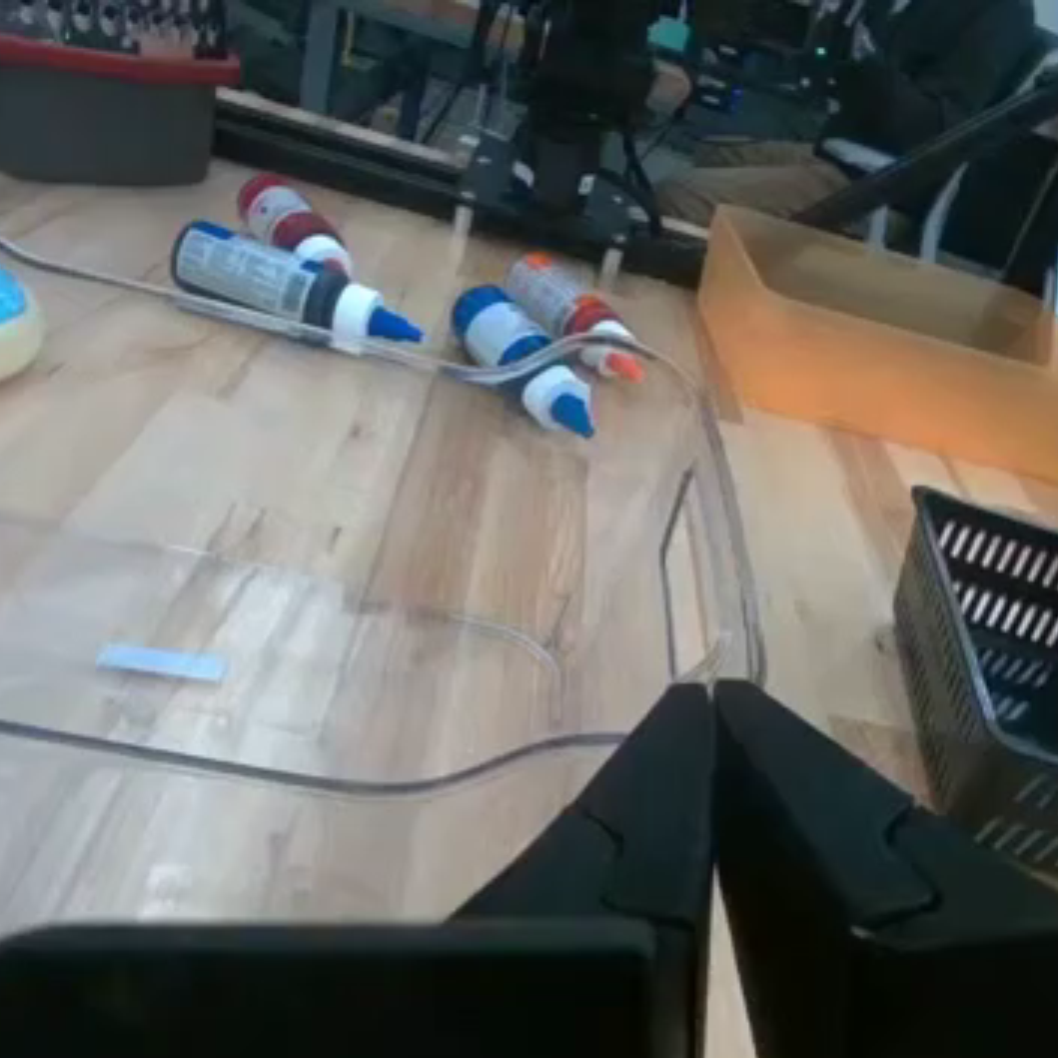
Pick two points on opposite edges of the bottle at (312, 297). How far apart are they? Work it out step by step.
Real size ≈ 12.3 cm
Edges: (174, 247), (421, 337)
Size in pixels = √((421 - 174)² + (337 - 247)²) = 263 px
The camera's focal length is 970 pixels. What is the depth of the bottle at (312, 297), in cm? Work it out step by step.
Distance from the camera = focal length × real size / size in pixels = 970 × 12.3 / 263 = 45.4 cm
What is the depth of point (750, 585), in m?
0.40
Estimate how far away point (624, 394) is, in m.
0.54
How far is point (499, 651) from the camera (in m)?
0.33
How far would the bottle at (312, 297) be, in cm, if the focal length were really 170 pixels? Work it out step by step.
Distance from the camera = focal length × real size / size in pixels = 170 × 12.3 / 263 = 8.0 cm
